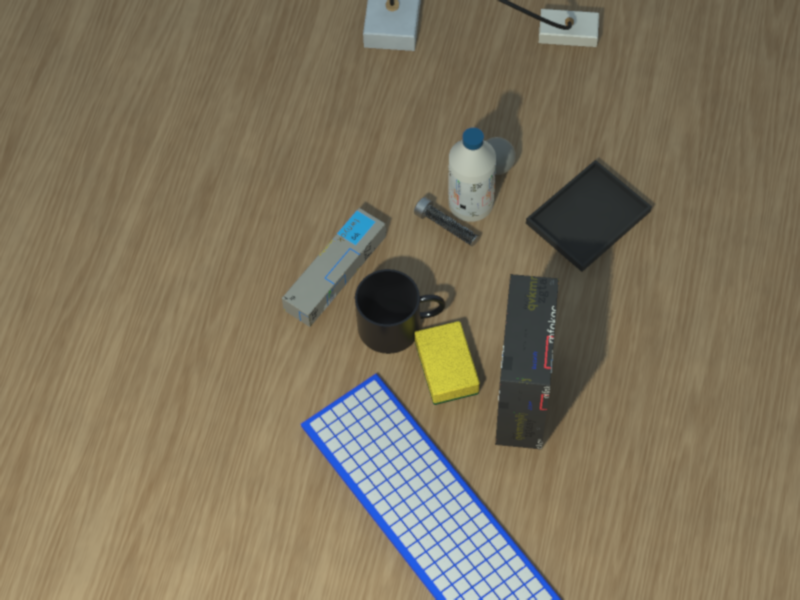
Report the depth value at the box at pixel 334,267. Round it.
About 2.4m.
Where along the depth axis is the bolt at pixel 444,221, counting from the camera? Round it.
About 2.4m.
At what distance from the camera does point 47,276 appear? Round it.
About 2.4m.
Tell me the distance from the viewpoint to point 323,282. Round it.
About 2.4m.
